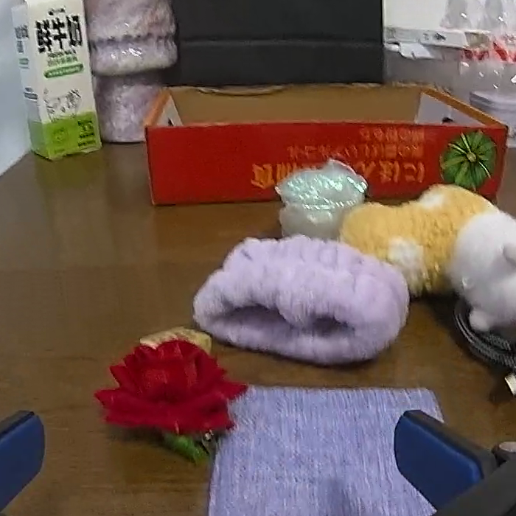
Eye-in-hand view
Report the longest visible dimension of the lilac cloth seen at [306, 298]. 9.8 cm
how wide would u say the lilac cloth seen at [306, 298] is 6.0 cm
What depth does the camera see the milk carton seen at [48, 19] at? 57.8 cm
